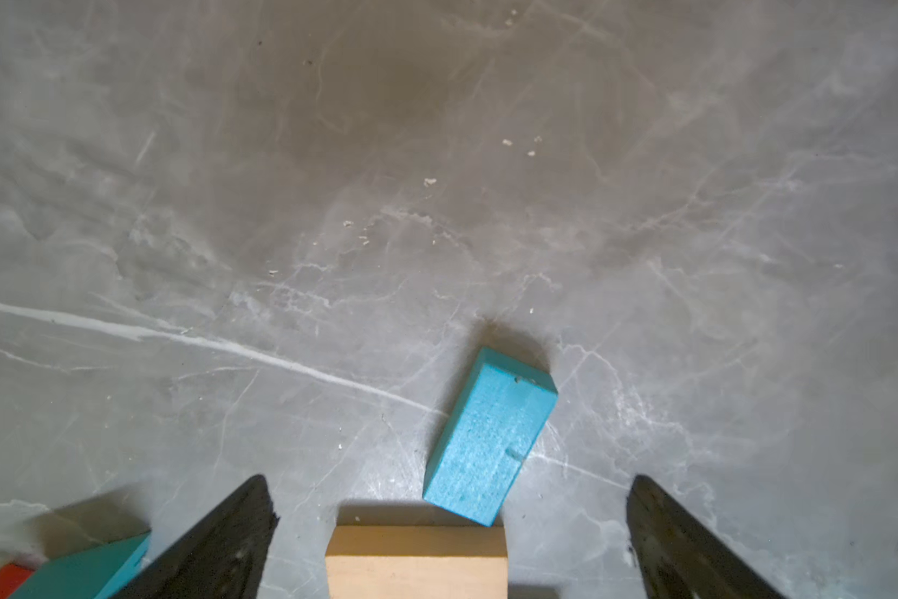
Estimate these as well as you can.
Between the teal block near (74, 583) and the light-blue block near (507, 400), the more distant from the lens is the teal block.
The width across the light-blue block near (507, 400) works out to 3.2 cm.
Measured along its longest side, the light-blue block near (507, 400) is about 6.3 cm.
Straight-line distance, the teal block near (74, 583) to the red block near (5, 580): 5.5 cm.
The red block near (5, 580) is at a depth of 17.1 cm.
